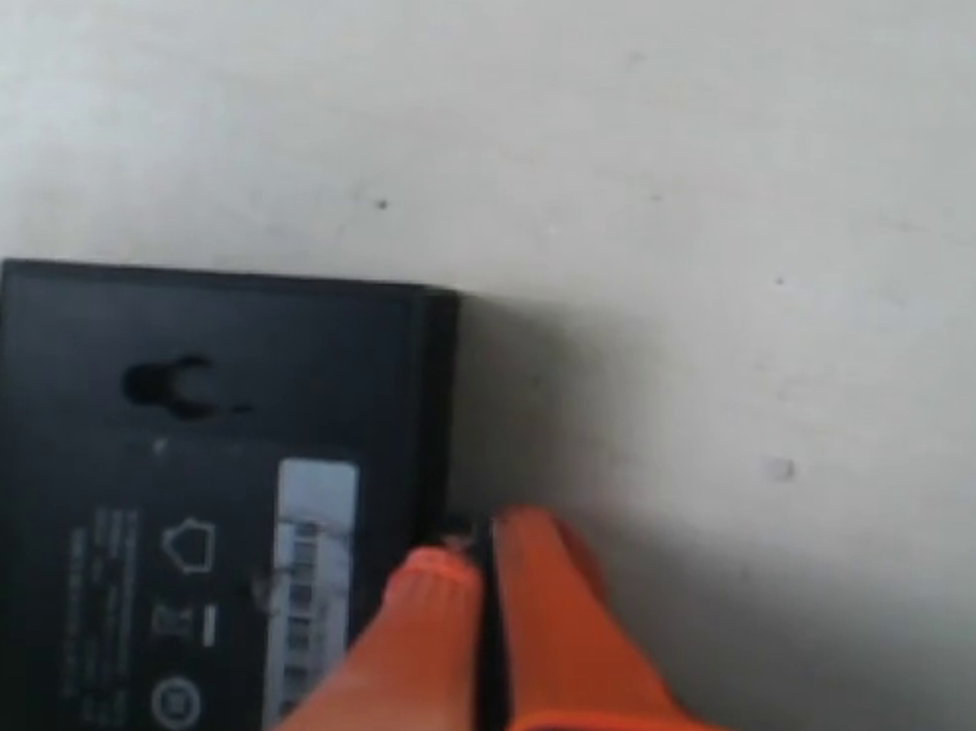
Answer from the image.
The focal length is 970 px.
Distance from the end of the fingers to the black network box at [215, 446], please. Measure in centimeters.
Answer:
3.7 centimeters.
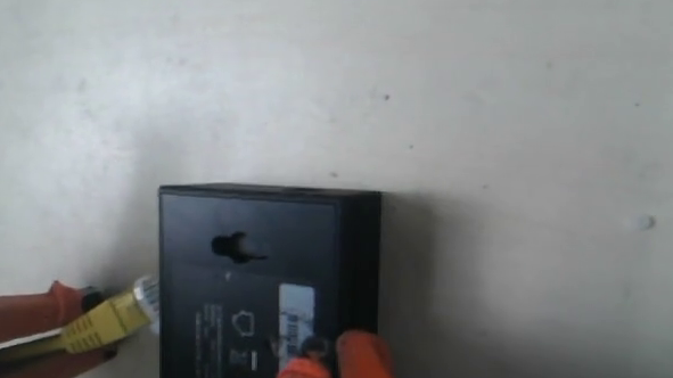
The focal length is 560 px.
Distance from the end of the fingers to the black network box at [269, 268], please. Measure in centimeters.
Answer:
2.7 centimeters.
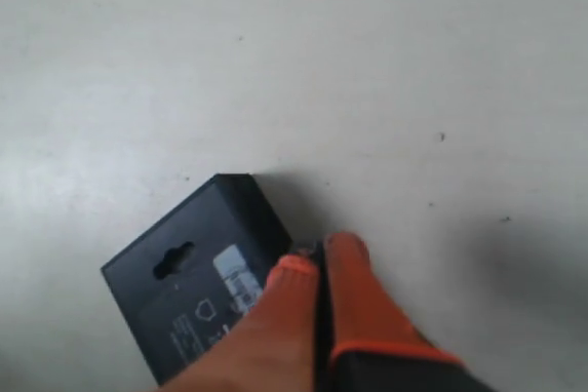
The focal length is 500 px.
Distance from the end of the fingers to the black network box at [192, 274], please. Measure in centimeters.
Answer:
5.2 centimeters.
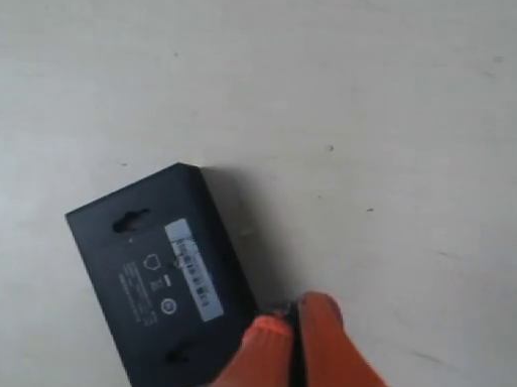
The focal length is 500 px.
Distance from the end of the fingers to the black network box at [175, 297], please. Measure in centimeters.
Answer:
8.5 centimeters.
